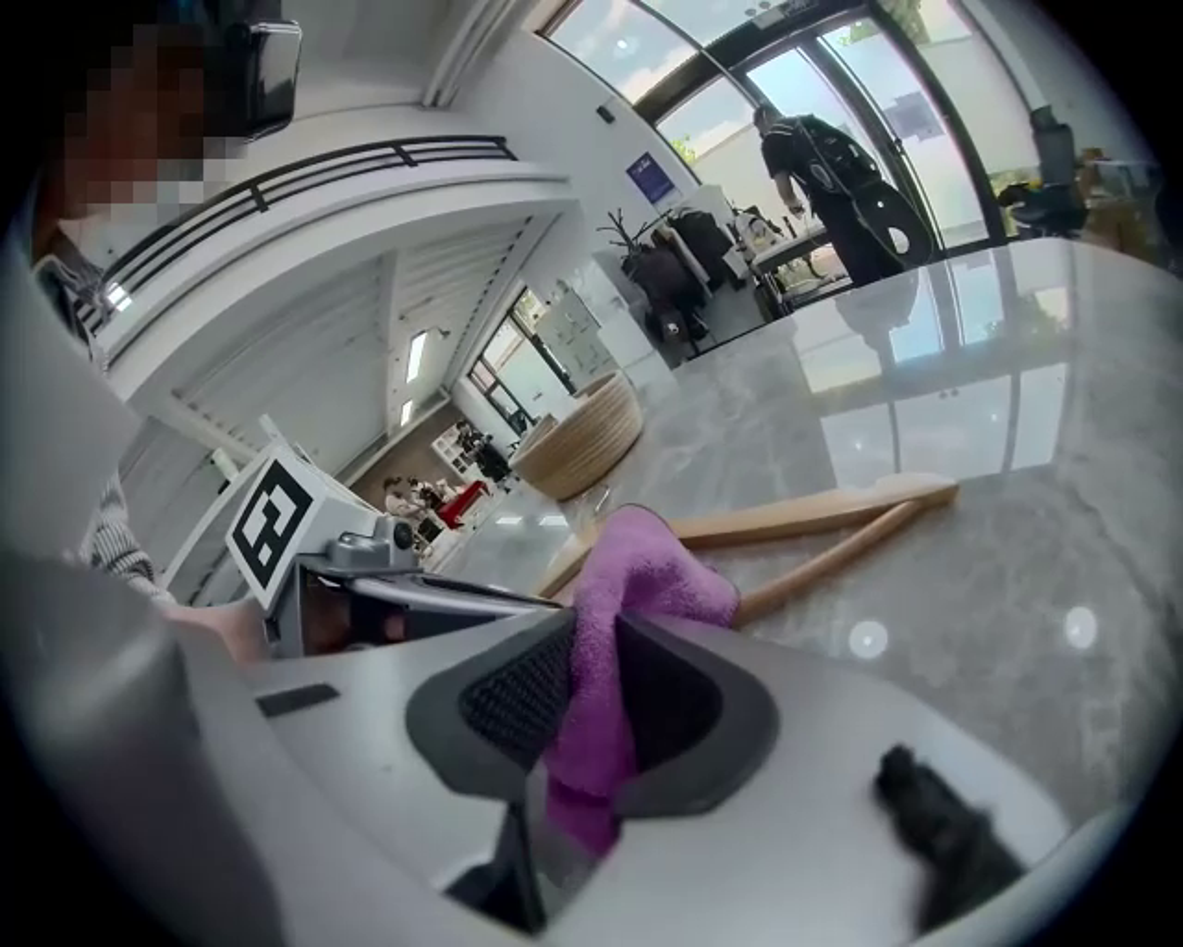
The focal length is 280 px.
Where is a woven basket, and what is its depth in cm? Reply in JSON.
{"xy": [561, 461], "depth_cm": 35.6}
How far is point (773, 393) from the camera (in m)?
0.264
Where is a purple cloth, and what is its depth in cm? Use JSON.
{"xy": [638, 566], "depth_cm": 10.9}
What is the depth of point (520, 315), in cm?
413.2
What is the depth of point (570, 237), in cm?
268.9
